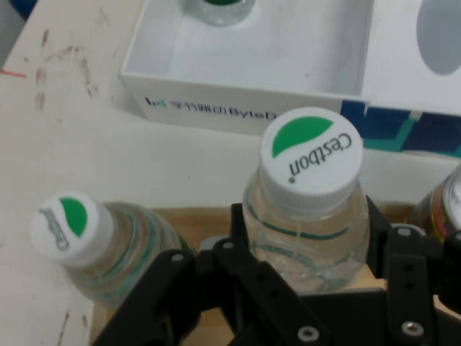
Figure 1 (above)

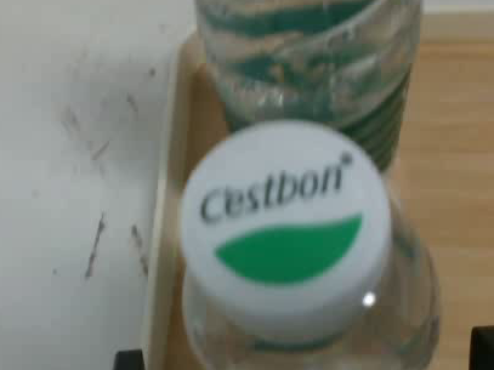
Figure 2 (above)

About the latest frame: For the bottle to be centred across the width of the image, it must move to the left.
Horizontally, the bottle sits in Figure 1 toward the left.
